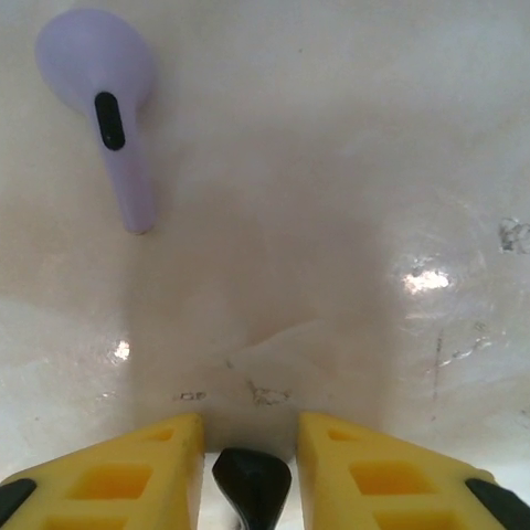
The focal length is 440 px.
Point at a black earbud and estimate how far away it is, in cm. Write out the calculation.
Pixel: (250, 486)
Endpoints: (217, 483), (286, 497)
Apparent size = sqrt((286 - 217)**2 + (497 - 483)**2) = 70 px
Actual size ~ 1.5 cm
Distance from the camera = focal length * actual size / apparent size = 440 * 1.5 / 70 = 9.4 cm
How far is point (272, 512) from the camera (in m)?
0.088
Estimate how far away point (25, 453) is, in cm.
9.8
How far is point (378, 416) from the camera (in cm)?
8.9
